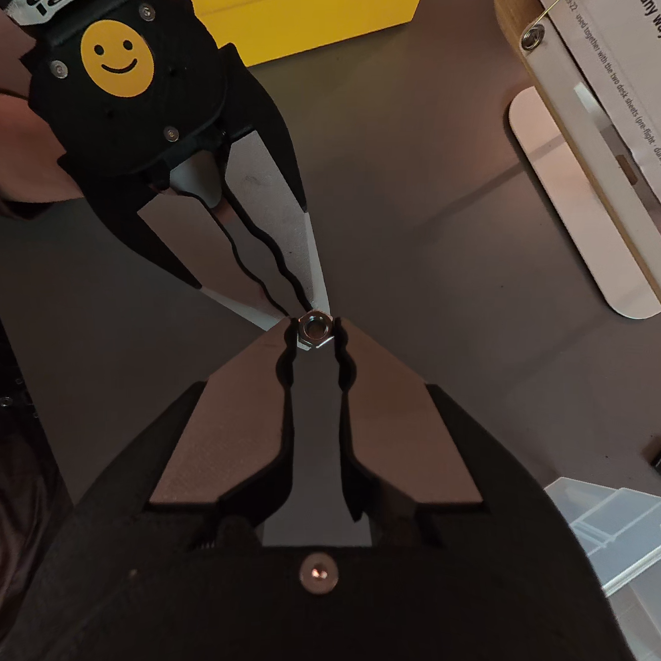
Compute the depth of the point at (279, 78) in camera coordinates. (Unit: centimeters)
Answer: I'd estimate 29.6 cm.
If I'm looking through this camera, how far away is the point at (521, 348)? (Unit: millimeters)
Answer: 277 mm from the camera.
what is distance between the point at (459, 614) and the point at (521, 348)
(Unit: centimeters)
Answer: About 27.3 cm apart.
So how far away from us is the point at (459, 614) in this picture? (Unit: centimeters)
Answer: About 4.4 cm.
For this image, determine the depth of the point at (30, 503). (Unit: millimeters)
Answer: That's 287 mm.
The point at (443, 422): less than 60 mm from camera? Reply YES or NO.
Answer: NO.
